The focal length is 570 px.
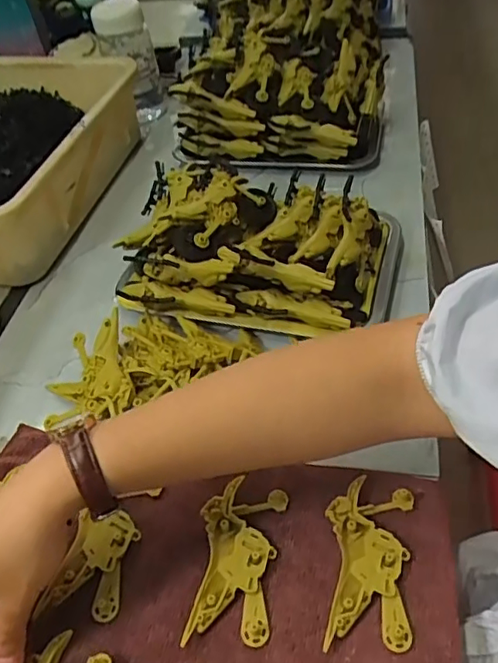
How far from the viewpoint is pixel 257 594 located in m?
0.348

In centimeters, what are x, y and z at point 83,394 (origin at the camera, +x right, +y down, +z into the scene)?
(-13.2, 5.0, 45.8)

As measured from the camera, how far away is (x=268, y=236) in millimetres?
523

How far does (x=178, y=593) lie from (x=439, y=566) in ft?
0.534

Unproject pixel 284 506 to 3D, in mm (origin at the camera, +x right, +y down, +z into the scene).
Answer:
(24, 118, 386)

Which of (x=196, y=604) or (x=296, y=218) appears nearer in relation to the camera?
(x=196, y=604)

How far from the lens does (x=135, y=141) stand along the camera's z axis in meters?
0.740

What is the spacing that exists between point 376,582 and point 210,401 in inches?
6.05

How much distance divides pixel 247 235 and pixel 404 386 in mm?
296

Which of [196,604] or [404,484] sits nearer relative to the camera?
[196,604]

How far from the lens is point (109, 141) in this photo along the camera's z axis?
67.9 centimetres

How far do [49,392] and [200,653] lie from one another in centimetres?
24.6

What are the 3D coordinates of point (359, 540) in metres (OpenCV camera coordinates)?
(0.070, 0.133, 0.363)

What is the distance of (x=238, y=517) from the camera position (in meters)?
0.381

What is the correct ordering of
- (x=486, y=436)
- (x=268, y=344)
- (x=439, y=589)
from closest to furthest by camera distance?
(x=486, y=436)
(x=439, y=589)
(x=268, y=344)

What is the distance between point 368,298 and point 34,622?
360 millimetres

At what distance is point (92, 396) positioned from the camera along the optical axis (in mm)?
450

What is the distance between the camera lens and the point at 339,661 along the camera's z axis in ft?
1.058

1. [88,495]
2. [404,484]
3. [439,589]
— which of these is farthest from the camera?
[404,484]

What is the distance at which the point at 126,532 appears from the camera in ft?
1.255

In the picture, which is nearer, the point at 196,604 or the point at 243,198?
the point at 196,604

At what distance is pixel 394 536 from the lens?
360 millimetres

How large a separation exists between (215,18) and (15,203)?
52.8cm
